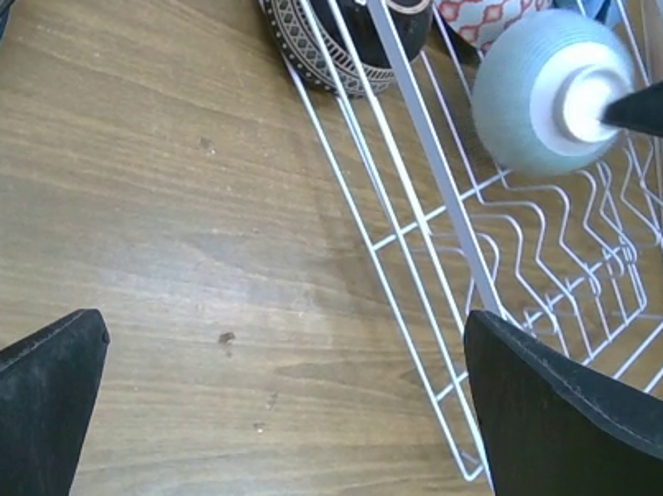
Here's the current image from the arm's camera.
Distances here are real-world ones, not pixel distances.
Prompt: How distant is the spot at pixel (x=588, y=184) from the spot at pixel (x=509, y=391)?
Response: It comes to 52.9 centimetres.

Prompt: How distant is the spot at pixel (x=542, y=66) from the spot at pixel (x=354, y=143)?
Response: It comes to 12.7 centimetres.

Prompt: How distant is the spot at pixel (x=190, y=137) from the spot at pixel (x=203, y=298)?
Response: It comes to 9.2 centimetres.

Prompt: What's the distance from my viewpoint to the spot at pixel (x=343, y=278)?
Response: The spot at pixel (x=343, y=278) sits about 41.8 centimetres away.

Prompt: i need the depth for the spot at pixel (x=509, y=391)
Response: The spot at pixel (x=509, y=391) sits about 11.8 centimetres away.

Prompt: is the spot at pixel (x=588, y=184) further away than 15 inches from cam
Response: yep

